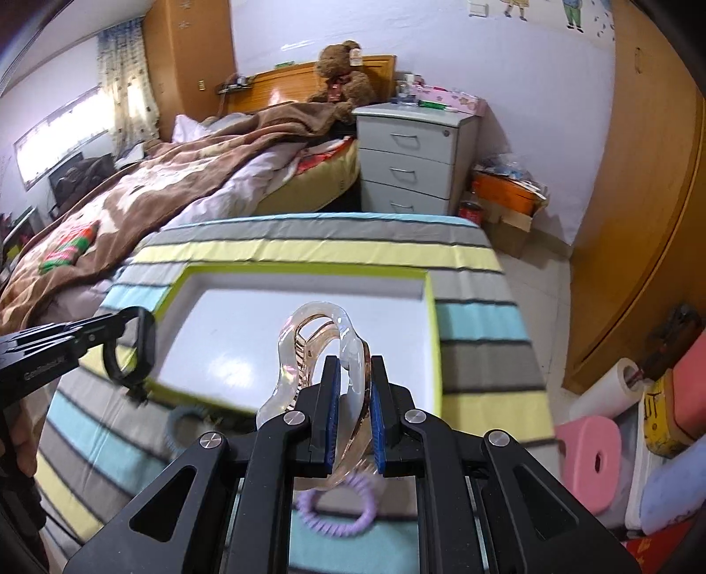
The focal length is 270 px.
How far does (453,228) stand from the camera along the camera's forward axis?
36.9 centimetres

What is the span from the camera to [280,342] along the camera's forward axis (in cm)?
12.5

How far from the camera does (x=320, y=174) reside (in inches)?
36.23

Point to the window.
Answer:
(57, 137)

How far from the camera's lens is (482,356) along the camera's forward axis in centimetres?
22.5

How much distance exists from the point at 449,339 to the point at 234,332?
8.28 inches

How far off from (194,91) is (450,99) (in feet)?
6.061

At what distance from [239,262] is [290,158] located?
27.21 inches

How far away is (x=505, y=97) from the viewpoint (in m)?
0.827

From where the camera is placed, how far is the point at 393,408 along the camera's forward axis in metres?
0.078

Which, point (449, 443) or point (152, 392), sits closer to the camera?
point (449, 443)

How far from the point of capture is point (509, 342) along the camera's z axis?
0.232 meters

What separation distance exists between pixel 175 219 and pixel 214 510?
2.326ft

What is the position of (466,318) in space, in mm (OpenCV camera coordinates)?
(116, 22, 256)

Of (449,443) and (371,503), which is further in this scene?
(371,503)

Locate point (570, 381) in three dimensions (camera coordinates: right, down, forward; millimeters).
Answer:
(696, 268, 621)

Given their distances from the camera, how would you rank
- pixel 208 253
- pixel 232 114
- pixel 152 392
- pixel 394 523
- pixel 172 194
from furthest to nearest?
pixel 232 114, pixel 172 194, pixel 208 253, pixel 152 392, pixel 394 523

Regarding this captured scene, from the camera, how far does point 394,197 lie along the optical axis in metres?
1.034
